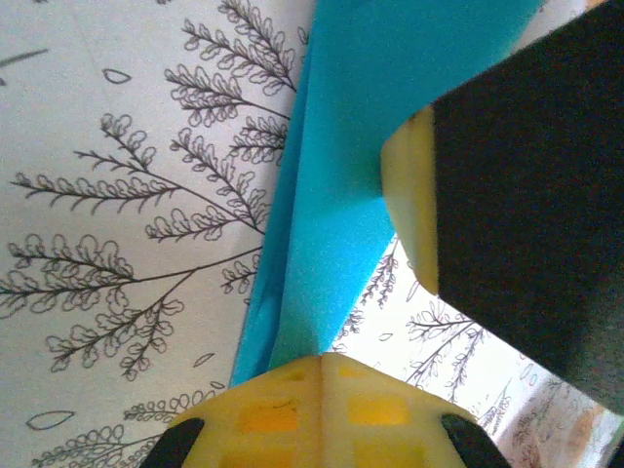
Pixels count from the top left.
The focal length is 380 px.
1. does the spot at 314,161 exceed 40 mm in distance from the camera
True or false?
true
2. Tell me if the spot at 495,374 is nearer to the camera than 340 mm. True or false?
true
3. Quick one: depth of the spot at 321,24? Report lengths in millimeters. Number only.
88
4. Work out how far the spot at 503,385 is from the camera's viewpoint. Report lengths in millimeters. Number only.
170
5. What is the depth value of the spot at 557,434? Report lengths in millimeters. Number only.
218
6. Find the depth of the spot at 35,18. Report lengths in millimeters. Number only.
60
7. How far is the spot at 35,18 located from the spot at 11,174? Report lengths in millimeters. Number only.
25
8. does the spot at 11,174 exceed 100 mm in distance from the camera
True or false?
false
